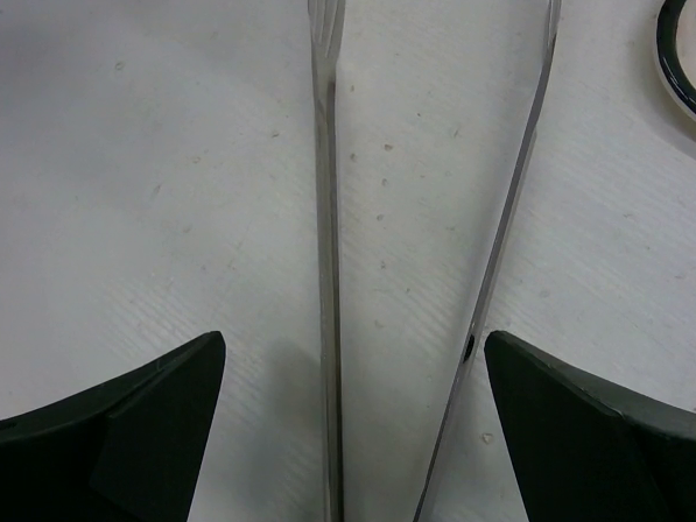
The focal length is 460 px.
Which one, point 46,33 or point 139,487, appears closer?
point 139,487

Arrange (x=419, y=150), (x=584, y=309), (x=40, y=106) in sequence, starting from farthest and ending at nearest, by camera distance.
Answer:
(x=40, y=106) > (x=419, y=150) > (x=584, y=309)

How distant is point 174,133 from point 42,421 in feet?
0.522

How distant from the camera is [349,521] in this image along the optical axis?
16.3 cm

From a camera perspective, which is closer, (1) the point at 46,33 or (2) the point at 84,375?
(2) the point at 84,375

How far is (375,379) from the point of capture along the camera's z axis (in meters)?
0.174

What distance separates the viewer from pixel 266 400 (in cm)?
17.6

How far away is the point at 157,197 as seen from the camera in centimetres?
20.2

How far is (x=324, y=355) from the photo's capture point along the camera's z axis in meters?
0.178

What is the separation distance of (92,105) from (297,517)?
0.202 metres

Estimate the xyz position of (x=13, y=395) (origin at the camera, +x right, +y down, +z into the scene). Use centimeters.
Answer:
(-13.6, 5.5, 18.6)

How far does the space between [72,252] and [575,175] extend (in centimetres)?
21.6

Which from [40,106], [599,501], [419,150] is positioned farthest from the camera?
[40,106]

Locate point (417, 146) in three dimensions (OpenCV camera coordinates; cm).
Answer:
(3.0, -4.9, 19.7)

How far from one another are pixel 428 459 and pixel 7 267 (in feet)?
0.639

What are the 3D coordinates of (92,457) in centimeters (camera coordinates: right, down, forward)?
(-4.2, 3.2, 7.5)

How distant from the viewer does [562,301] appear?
17.5cm

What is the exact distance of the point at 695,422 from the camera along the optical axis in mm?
84

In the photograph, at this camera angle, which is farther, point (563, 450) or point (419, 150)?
point (419, 150)

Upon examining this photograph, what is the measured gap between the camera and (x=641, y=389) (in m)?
0.164

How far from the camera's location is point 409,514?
6.35 inches

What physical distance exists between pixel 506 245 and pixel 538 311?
0.029 m

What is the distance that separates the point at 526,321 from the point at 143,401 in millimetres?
138
